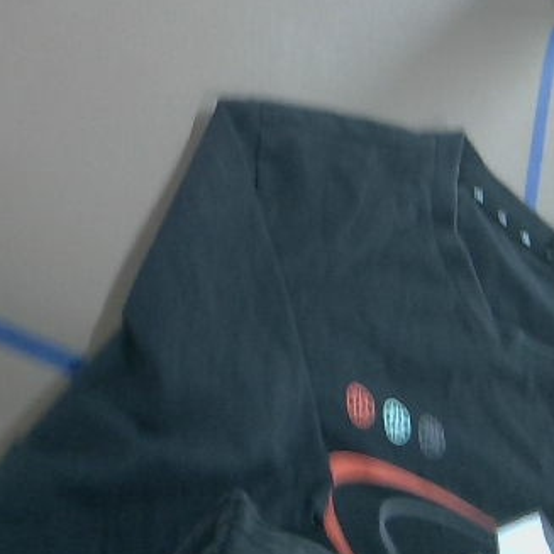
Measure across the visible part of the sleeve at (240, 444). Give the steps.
True size: about 13.1 cm
Opposite edges: (100, 353), (323, 498)
Size in pixels = sqrt((323 - 100)^2 + (498 - 353)^2) = 266 px
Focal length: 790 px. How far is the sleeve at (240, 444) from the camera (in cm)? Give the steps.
Depth = focal length * true size / size in pixels = 790 * 13.1 / 266 = 38.9 cm
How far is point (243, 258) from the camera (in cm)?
40.7
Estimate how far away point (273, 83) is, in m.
0.450
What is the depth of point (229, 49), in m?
0.446
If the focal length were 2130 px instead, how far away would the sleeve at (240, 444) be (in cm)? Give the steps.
Depth = focal length * true size / size in pixels = 2130 * 13.1 / 266 = 104.9 cm
